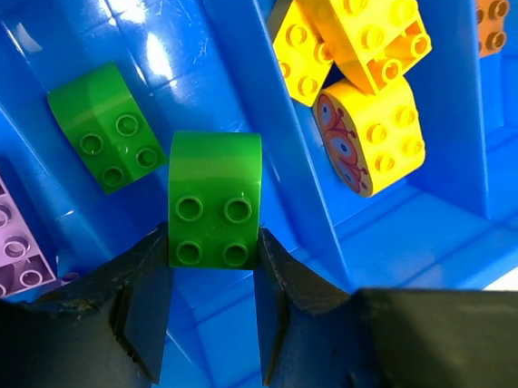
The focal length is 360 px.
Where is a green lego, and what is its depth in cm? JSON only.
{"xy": [99, 117], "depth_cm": 14.3}
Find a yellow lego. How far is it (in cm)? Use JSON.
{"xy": [371, 131], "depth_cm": 16.4}
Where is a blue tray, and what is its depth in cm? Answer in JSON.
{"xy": [184, 35], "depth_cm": 15.9}
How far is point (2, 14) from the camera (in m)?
0.14
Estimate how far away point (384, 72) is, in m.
0.14
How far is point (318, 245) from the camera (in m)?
0.18
